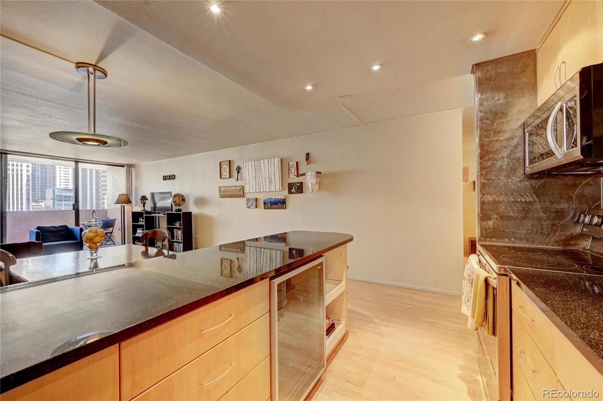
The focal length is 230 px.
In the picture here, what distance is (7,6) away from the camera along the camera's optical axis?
1399mm

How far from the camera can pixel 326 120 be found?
358 centimetres

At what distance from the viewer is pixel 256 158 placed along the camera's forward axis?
5.02 m

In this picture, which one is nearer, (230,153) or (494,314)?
(494,314)

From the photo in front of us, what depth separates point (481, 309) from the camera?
137 centimetres

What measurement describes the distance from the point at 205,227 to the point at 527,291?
5.91 metres

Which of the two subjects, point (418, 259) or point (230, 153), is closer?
point (418, 259)

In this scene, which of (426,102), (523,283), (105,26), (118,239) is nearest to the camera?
(523,283)

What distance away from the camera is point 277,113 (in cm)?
326

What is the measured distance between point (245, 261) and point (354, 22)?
1.60 meters

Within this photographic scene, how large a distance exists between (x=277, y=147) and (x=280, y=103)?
2184mm

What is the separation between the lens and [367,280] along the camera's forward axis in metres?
3.78

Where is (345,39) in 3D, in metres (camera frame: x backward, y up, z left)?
(-1.58, 1.10, -0.30)

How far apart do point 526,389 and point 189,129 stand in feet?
15.1

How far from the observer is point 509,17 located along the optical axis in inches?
56.0

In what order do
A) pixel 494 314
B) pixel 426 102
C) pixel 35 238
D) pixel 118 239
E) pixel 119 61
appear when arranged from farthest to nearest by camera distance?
pixel 118 239 > pixel 35 238 > pixel 426 102 > pixel 119 61 > pixel 494 314

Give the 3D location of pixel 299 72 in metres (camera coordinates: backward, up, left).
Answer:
(-1.96, 1.08, 0.02)

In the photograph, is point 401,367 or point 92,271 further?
point 401,367

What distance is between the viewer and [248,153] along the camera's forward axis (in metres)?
5.13

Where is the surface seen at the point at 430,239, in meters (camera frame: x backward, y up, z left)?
(-3.32, -0.55, -1.85)

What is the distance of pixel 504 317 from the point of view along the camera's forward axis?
1270 millimetres

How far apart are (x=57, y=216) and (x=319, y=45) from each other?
24.4ft

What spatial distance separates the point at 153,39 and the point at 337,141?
2904 mm
